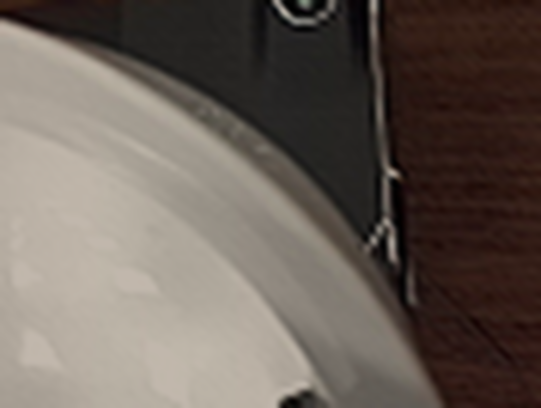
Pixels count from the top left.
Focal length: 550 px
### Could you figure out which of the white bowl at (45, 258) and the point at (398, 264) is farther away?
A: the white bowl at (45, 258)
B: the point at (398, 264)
B

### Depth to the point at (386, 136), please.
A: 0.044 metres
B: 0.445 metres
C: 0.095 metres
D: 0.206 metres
B

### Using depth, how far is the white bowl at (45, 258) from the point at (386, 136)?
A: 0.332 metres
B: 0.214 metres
A

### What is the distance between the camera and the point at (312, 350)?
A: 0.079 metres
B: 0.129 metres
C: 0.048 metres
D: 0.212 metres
B

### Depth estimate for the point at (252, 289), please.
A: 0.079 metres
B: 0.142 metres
B

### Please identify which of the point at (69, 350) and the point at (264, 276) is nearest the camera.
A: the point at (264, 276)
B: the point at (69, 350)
A

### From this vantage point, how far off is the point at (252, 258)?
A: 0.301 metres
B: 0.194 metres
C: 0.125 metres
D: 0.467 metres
C

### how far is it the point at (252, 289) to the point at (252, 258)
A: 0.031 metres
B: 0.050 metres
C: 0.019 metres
C

